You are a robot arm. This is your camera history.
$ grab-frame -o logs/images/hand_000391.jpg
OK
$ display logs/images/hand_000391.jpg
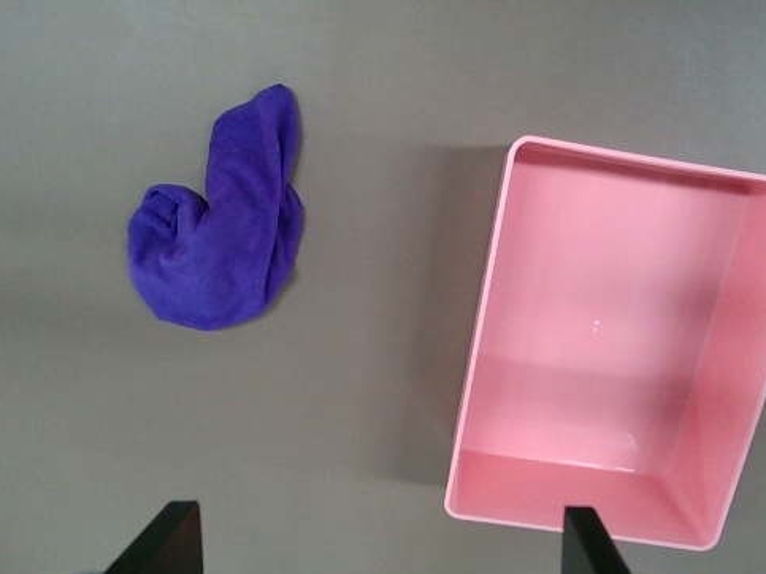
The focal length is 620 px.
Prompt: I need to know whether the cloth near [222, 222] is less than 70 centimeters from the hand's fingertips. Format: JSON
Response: {"estimate": true}

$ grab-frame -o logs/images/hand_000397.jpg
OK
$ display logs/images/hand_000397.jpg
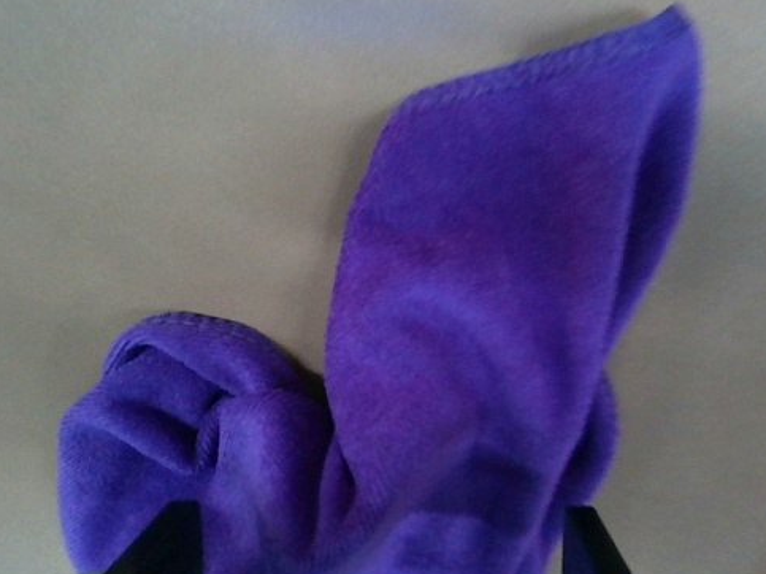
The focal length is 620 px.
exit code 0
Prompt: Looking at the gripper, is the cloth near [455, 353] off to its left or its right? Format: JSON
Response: {"estimate": "right"}

